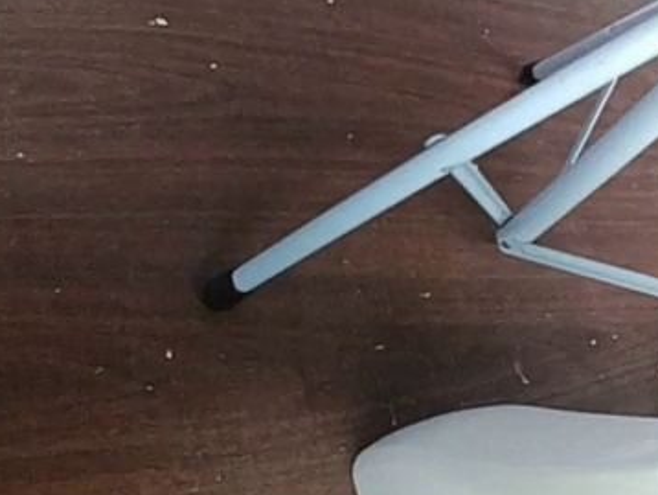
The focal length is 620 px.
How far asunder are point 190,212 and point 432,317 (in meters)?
0.161

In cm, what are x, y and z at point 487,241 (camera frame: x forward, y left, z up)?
(41.4, -10.9, 0.4)

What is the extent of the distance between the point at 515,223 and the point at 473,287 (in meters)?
0.055

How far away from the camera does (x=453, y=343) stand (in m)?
0.374

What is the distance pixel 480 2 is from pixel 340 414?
15.58 inches

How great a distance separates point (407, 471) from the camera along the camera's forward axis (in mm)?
279

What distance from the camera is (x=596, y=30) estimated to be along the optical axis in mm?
572

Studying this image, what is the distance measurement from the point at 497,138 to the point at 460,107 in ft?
0.778

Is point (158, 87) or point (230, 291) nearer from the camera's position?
point (230, 291)

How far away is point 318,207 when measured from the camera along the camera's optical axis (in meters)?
0.389

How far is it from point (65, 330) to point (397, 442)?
185 mm

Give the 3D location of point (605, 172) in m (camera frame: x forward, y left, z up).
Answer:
(0.295, -0.142, 0.039)

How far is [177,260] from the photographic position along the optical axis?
1.143ft

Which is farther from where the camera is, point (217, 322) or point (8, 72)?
point (8, 72)

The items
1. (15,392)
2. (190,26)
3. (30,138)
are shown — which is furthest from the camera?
(190,26)

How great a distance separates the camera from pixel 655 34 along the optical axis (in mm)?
194

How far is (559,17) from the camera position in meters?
0.559

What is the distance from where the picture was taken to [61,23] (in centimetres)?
39.5

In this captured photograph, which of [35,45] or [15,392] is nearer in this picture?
[15,392]

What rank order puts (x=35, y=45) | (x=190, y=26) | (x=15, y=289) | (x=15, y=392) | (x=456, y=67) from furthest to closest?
(x=456, y=67), (x=190, y=26), (x=35, y=45), (x=15, y=289), (x=15, y=392)

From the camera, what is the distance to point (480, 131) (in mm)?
238

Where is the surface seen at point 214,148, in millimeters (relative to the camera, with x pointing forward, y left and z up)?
(386, 73, 62)

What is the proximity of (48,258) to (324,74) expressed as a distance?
0.756 ft
